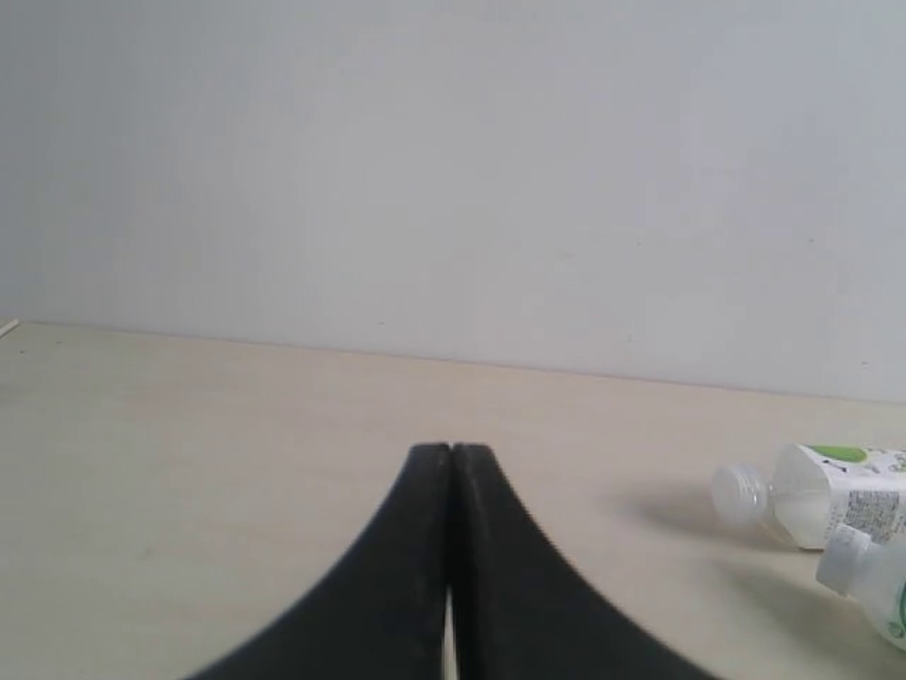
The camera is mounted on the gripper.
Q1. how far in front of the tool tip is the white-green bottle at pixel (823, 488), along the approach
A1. About 30.2 centimeters, forward only.

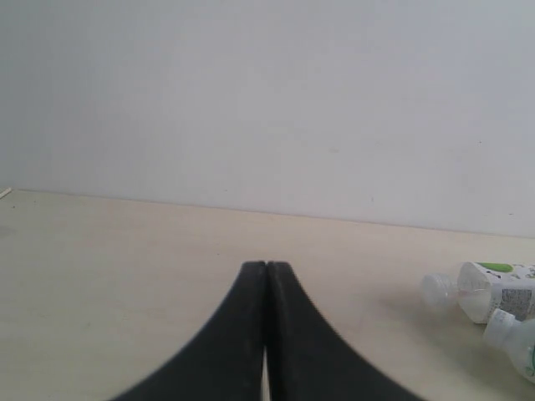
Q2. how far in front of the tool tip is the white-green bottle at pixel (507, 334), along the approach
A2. About 23.5 centimeters, forward only.

